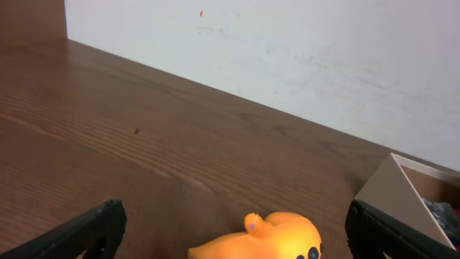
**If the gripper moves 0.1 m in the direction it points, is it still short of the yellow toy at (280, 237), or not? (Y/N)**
N

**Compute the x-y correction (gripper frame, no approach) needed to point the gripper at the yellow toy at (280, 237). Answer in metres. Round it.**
right by 0.04 m and down by 0.11 m

